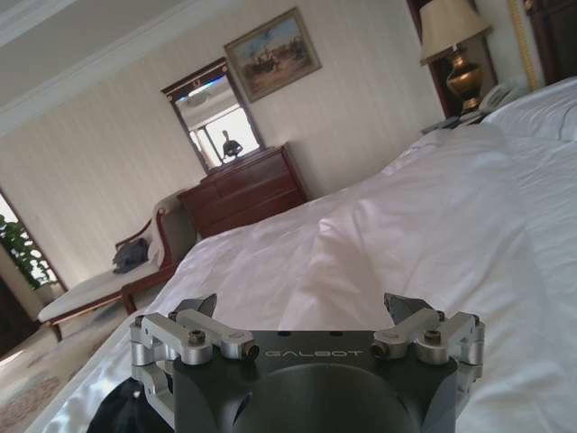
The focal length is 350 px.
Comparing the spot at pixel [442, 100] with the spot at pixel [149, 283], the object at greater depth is the spot at pixel [442, 100].
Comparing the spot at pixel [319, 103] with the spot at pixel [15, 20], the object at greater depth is the spot at pixel [319, 103].
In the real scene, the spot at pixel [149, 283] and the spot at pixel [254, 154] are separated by 6 feet, point to point.
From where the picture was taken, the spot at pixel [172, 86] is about 12 feet away.
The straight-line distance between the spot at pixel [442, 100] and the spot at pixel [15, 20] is 12 feet.
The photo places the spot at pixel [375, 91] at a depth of 12 feet.
